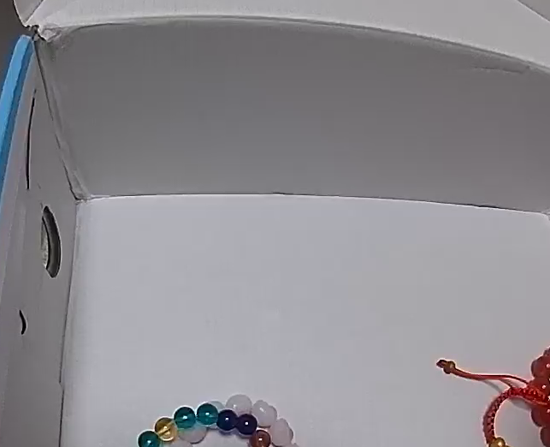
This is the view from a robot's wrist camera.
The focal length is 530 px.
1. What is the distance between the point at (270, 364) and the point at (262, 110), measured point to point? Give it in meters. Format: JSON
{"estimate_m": 0.124}
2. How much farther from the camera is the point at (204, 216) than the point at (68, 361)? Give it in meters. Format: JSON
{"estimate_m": 0.061}
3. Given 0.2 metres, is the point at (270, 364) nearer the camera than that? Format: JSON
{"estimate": false}
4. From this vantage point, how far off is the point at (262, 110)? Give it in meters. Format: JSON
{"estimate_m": 0.256}
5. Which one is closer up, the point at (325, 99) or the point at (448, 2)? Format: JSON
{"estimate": "point at (325, 99)"}
